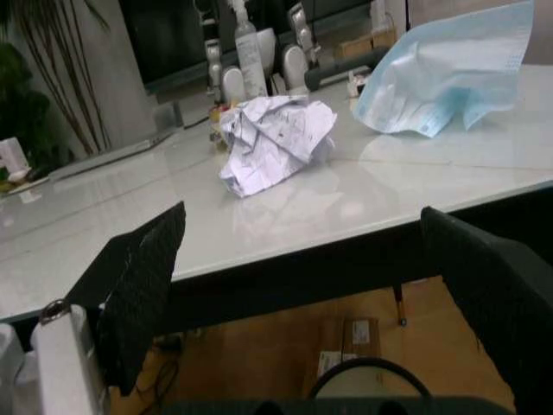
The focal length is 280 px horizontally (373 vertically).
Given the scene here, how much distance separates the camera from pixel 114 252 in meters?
0.088

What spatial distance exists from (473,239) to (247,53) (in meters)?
0.673

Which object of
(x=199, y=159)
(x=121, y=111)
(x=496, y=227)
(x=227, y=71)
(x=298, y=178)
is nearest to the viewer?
(x=496, y=227)

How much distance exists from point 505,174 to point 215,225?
0.213 m

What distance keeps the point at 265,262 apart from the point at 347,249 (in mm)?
56

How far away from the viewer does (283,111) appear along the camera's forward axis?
0.904 ft

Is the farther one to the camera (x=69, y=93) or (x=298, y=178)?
(x=69, y=93)

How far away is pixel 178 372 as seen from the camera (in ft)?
4.123

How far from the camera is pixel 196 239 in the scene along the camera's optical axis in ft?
0.761

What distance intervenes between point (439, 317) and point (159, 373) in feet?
3.984

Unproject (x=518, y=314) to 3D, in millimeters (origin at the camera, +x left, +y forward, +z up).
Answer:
(-67, 74, -21)

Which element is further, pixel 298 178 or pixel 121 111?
pixel 121 111

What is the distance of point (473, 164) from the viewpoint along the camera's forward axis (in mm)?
200

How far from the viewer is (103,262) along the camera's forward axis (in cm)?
8.4

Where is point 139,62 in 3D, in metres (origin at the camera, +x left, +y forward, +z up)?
(1.075, 2.266, 0.889)

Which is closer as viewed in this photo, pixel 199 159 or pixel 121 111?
pixel 199 159

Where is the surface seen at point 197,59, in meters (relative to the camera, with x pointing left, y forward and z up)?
(0.592, 2.225, 0.891)

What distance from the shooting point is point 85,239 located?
315 millimetres

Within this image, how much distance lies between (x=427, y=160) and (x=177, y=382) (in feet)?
4.175

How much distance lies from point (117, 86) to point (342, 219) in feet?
9.139

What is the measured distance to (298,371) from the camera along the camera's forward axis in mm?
1089

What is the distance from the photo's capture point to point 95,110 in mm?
2465

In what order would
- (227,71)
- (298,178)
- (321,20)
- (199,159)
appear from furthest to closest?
(321,20), (227,71), (199,159), (298,178)
